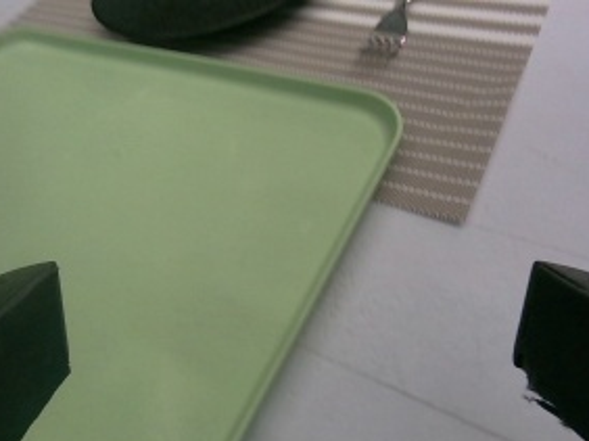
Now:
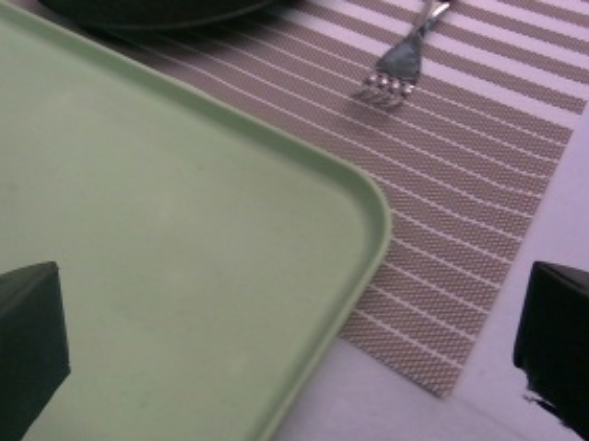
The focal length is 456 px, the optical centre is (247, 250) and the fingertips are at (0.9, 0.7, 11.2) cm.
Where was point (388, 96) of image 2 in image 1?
[387, 48]
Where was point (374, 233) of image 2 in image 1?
[390, 133]
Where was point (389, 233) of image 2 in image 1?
[400, 132]
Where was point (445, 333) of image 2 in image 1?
[454, 185]
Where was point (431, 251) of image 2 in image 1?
[435, 139]
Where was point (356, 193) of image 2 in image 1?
[374, 111]
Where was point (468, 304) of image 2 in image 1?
[469, 164]
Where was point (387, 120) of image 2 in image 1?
[388, 65]
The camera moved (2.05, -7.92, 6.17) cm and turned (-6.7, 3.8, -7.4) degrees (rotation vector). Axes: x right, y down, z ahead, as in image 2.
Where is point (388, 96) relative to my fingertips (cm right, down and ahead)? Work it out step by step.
In image 1: (387, 48)
Lens distortion: small
With the camera's turn undone = (387, 48) rotated by (6.7, -3.8, 7.4) degrees = (391, 5)
Parallax in y = 5 - 96 = -91 px
Pixels from centre = 5 - 250 = -245 px
Depth = (focal length * move down - pixels from centre * move ahead) / parallax = (456 * (-7.92) - (-245) * 6.17) / (-91) = (-3611.52 - (-1511.65)) / (-91) = -2099.87 / (-91) = 23.1 cm
Right of the camera = (x - centre x) * depth / focal length = (388 - 247) * 23.1 / 456 = 7.1 cm
Down from the camera = (y - centre y) * depth / focal length = (96 - 250) * 23.1 / 456 = -7.8 cm
From the fingertips = (right, down, depth) - fingertips = (7.1, -7.8, 23.1) - (0.9, 0.7, 11.2) = (6.2, -8.5, 11.9) cm
Between the fingers? no
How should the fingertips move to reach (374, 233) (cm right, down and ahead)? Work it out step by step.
In image 1: (390, 133)
Lens distortion: small
With the camera's turn undone = (390, 133) rotated by (6.7, -3.8, 7.4) degrees = (379, 95)
Parallax in y = 95 - 233 = -138 px
Pixels from centre = 95 - 250 = -155 px
Depth = (focal length * move down - pixels from centre * move ahead) / parallax = (456 * (-7.92) - (-155) * 6.17) / (-138) = (-3611.52 - (-956.35)) / (-138) = -2655.17 / (-138) = 19.2 cm
Right of the camera = (x - centre x) * depth / focal length = (374 - 247) * 19.2 / 456 = 5.3 cm
Down from the camera = (y - centre y) * depth / focal length = (233 - 250) * 19.2 / 456 = -0.7 cm
From the fingertips = (right, down, depth) - fingertips = (5.3, -0.7, 19.2) - (0.9, 0.7, 11.2) = (4.4, -1.4, 8.0) cm
Between the fingers? no
